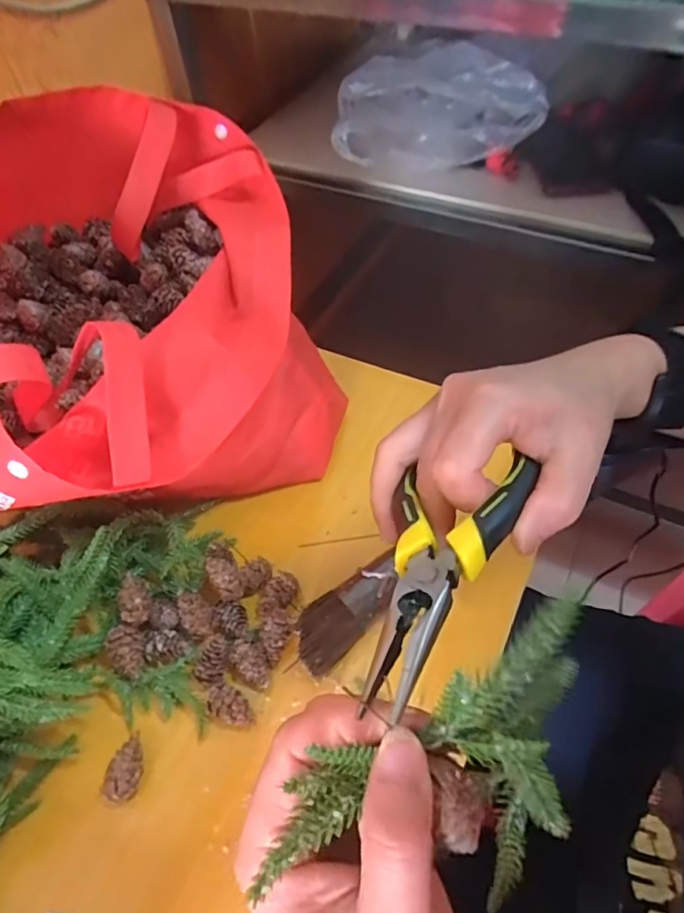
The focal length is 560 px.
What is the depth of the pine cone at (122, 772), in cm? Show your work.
Edge pixels: (136, 732), (114, 803)
Actual size across the line of sight: about 4.6 cm
Apparent size = sqrt((136 - 114)^2 + (803 - 732)^2) = 74 px
Depth = focal length * actual size / apparent size = 560 * 4.6 / 74 = 34.8 cm
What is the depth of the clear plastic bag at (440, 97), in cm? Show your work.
Edge pixels: (337, 101), (549, 110)
Actual size across the line of sight: about 23.6 cm
Apparent size = sqrt((549 - 337)^2 + (110 - 101)^2) = 212 px
Depth = focal length * actual size / apparent size = 560 * 23.6 / 212 = 62.3 cm
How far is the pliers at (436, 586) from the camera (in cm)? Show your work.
Edge pixels: (524, 454), (389, 725)
Actual size across the line of sight: about 11.5 cm
Apparent size = sqrt((524 - 389)^2 + (725 - 454)^2) = 303 px
Depth = focal length * actual size / apparent size = 560 * 11.5 / 303 = 21.3 cm
